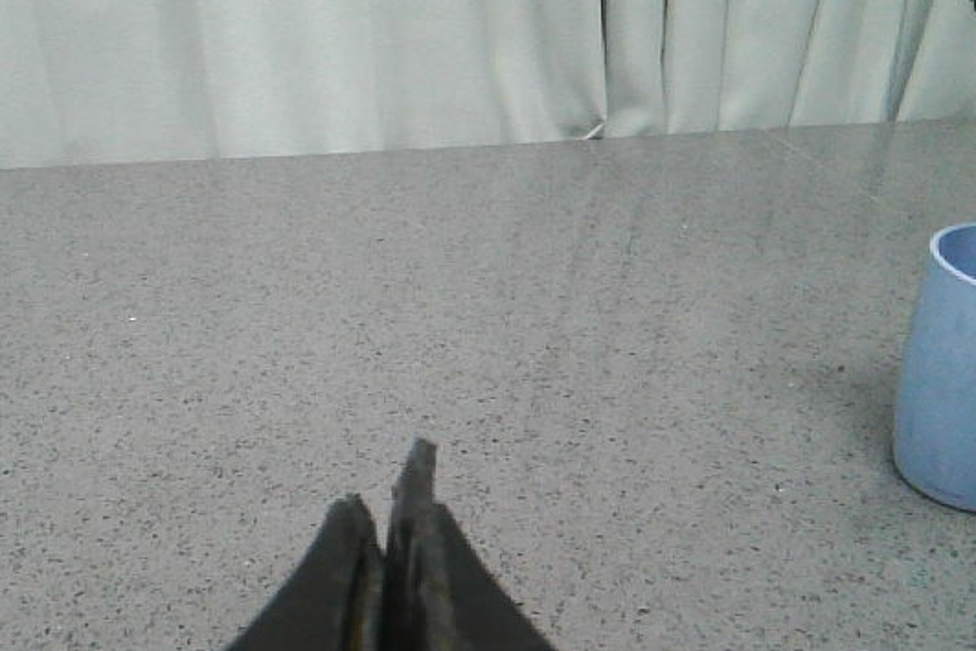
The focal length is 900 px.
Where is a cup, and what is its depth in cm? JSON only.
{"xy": [941, 379], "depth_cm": 36.5}
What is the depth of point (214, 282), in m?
0.58
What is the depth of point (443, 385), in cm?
47.2
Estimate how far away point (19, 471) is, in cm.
41.5
